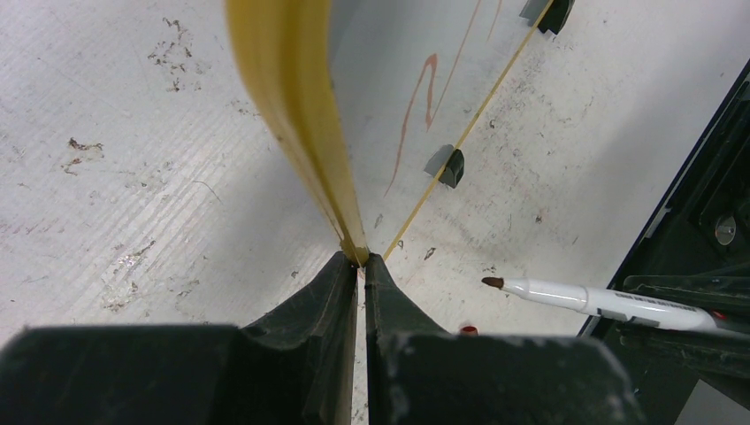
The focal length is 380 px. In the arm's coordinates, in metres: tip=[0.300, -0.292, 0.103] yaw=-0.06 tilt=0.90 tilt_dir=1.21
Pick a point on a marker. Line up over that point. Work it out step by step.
Marker: at (641, 310)
Going straight down, the gripper lands at: (314, 238)
Error right in the image ≈ 0.084 m
Error up in the image ≈ -0.013 m
Image right, in the arm's axes = (cos(yaw), sin(yaw)) = (cos(-0.06), sin(-0.06)) = (0.998, -0.060)
Image up, in the arm's axes = (-sin(yaw), cos(yaw)) = (0.060, 0.998)
Move = error right × image right + error up × image up = 0.084 × (0.998, -0.060) + (-0.013) × (0.060, 0.998) = (0.083, -0.018) m
Goal = tip + move = (0.300, -0.292) + (0.083, -0.018) = (0.383, -0.310) m
Distance to move = √(0.083² + (-0.018)²) = 0.085 m
Already lined up (within 0.02 m)? 0.085 ≥ 0.02, so no
